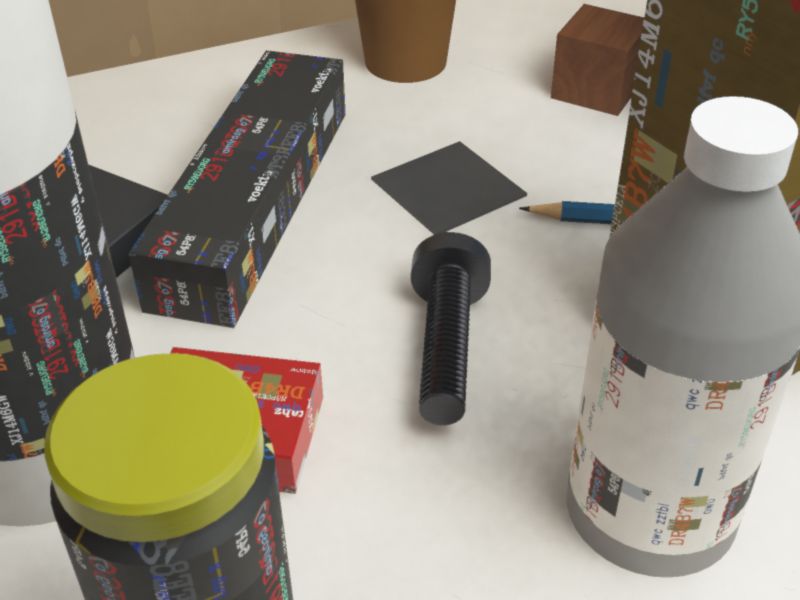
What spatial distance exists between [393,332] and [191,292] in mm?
96

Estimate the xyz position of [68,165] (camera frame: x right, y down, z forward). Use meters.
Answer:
(-0.109, -0.044, 0.355)

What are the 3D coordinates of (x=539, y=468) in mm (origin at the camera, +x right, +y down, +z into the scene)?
(58, 70, 449)

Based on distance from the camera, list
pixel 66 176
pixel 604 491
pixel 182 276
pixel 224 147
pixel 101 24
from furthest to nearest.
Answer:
pixel 101 24 > pixel 224 147 > pixel 182 276 > pixel 604 491 > pixel 66 176

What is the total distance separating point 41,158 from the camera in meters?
0.34

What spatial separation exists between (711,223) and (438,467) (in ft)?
0.58

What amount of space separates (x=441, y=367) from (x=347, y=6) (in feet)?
1.98

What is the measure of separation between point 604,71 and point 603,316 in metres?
0.31

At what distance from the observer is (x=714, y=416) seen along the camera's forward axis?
348 mm

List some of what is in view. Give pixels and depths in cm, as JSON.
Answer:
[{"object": "box", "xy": [239, 191], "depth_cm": 52.8}, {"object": "bolt", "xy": [449, 293], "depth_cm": 48.9}]

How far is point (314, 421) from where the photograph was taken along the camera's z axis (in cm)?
46.3

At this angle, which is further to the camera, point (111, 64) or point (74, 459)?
point (111, 64)

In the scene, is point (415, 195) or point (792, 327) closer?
point (792, 327)

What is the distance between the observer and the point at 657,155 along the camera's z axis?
424 millimetres

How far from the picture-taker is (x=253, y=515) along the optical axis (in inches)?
11.39

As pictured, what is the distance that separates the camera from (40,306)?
14.39 inches

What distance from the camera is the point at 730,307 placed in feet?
1.06

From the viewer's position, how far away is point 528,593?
405 mm
